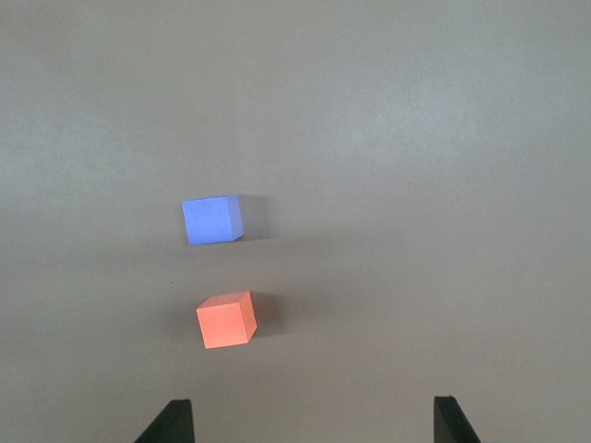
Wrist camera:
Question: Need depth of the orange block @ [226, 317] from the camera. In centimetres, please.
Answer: The orange block @ [226, 317] sits about 56.7 cm away.

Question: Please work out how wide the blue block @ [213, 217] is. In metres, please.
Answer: 0.074 m

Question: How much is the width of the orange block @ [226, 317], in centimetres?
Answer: Maybe 7.7 cm.

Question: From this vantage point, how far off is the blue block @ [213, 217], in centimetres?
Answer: Roughly 53.6 cm.

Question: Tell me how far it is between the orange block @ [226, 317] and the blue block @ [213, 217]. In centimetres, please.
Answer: The distance is about 14.0 cm.

